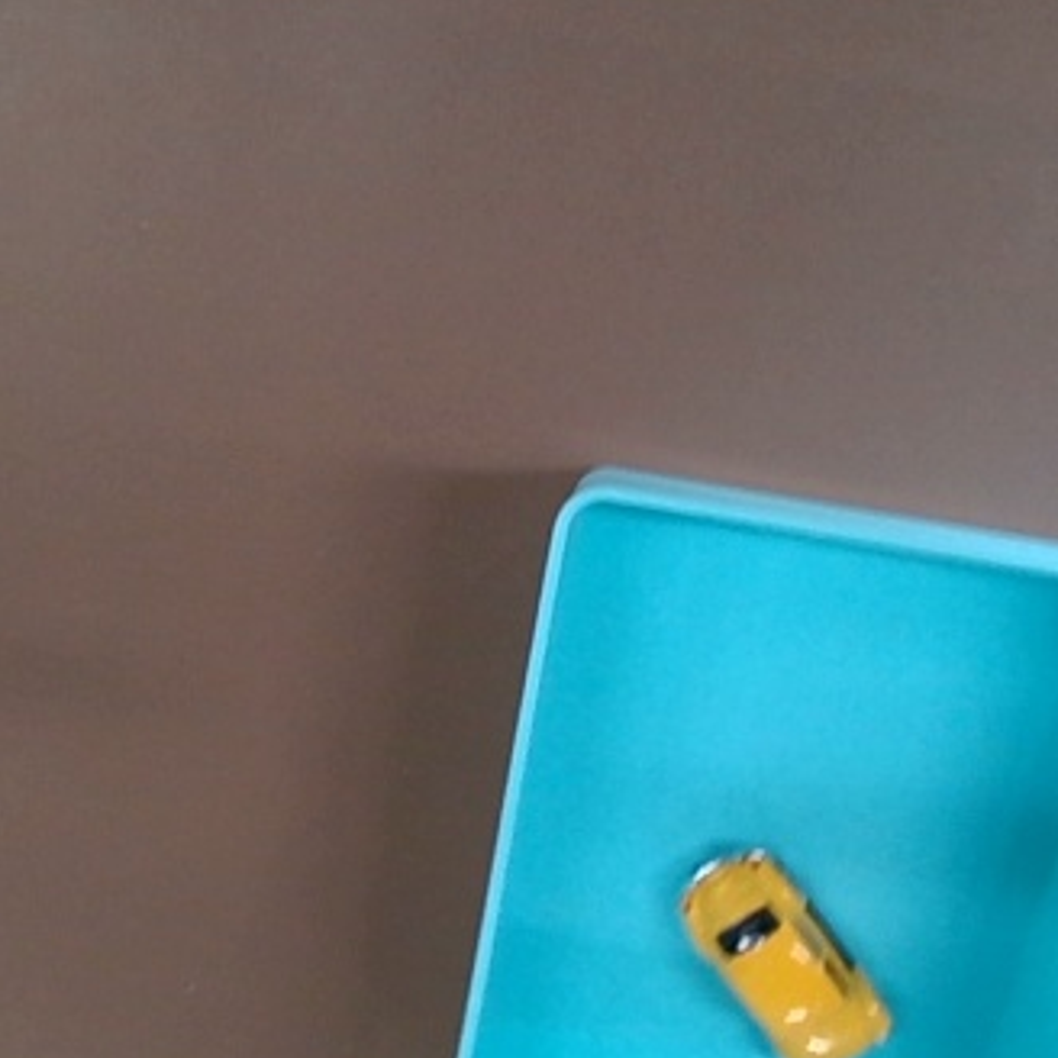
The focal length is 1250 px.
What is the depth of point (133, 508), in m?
0.483
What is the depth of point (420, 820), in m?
0.521
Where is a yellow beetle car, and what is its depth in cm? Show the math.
Position in the image: (759, 937)
Opposite edges: (706, 865), (857, 1057)
Span in pixels = √((857 − 706)² + (1057 − 865)²) = 244 px
Actual span ≈ 10.3 cm
Depth = focal length × actual span ÷ span in pixels = 1250 × 10.3 ÷ 244 = 52.8 cm
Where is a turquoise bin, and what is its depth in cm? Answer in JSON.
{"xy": [1017, 753], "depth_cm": 49.6}
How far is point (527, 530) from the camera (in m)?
0.479
